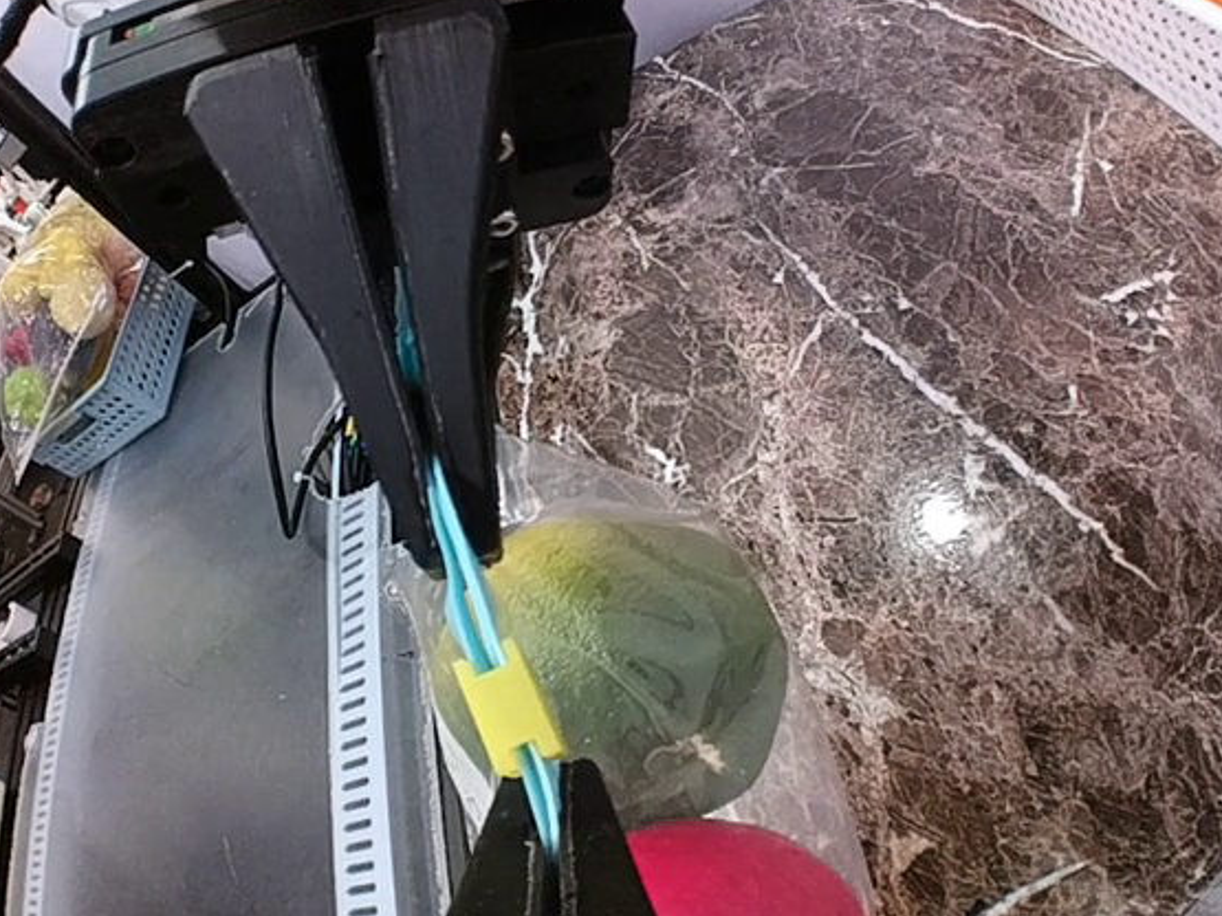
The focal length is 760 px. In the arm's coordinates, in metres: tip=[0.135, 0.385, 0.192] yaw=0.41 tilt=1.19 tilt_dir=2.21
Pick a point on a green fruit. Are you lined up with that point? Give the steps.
Green fruit: at (646, 628)
Spot straight below the gripper: (678, 826)
Offset right in the picture ≈ 0.005 m (as if seen from straight overhead; perspective puts the point's pixel left of the landing spot)
Offset up in the picture ≈ 0.033 m
Picture right, in the arm's axes = (cos(yaw), sin(yaw)) = (cos(0.41), sin(0.41)) = (0.917, 0.399)
Picture up, in the arm's axes = (-sin(yaw), cos(yaw)) = (-0.399, 0.917)
Move = offset right · picture right + offset up · picture up = 0.005 · (0.917, 0.399) + 0.033 · (-0.399, 0.917) = (-0.009, 0.032) m
Goal = tip + move = (0.135, 0.385) + (-0.009, 0.032) = (0.126, 0.417) m
Distance to move = √((-0.009)² + 0.032²) = 0.033 m
Lined up (within 0.02 m)? 0.033 ≥ 0.02, so no
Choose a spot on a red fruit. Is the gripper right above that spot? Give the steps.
Red fruit: at (718, 879)
Spot straight below the gripper: (678, 826)
Offset right in the picture ≈ 0.008 m
Offset up in the picture ≈ -0.011 m
Picture right, in the arm's axes = (cos(yaw), sin(yaw)) = (cos(0.41), sin(0.41)) = (0.917, 0.399)
Picture up, in the arm's axes = (-sin(yaw), cos(yaw)) = (-0.399, 0.917)
Move = offset right · picture right + offset up · picture up = 0.008 · (0.917, 0.399) + (-0.011) · (-0.399, 0.917) = (0.012, -0.007) m
Goal = tip + move = (0.135, 0.385) + (0.012, -0.007) = (0.147, 0.378) m
Distance to move = √(0.012² + (-0.007)²) = 0.014 m
Lined up (within 0.02 m)? 0.014 < 0.02, so yes
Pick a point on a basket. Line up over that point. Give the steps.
Basket: at (1126, 1)
Spot straight below the gripper: (678, 826)
Offset right in the picture ≈ 0.256 m
Offset up in the picture ≈ 0.290 m
Picture right, in the arm's axes = (cos(yaw), sin(yaw)) = (cos(0.41), sin(0.41)) = (0.917, 0.399)
Picture up, in the arm's axes = (-sin(yaw), cos(yaw)) = (-0.399, 0.917)
Move = offset right · picture right + offset up · picture up = 0.256 · (0.917, 0.399) + 0.290 · (-0.399, 0.917) = (0.119, 0.368) m
Goal = tip + move = (0.135, 0.385) + (0.119, 0.368) = (0.254, 0.753) m
Distance to move = √(0.119² + 0.368²) = 0.387 m
Already lined up (within 0.02 m)? 0.387 ≥ 0.02, so no
